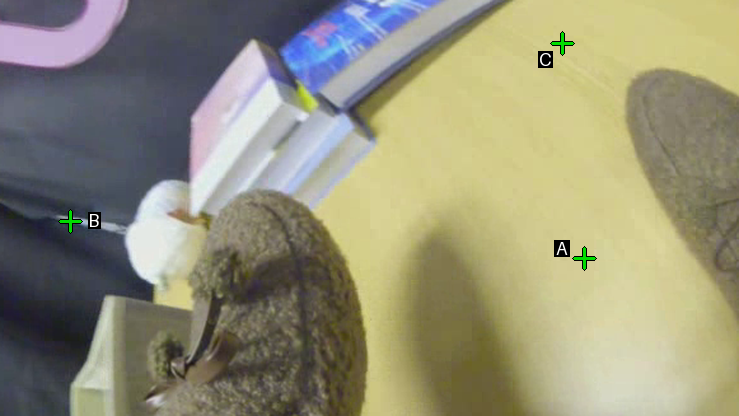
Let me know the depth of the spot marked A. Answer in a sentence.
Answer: It's about 0.215 meters away.
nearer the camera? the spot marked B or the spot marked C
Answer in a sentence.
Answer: That's the spot marked C.
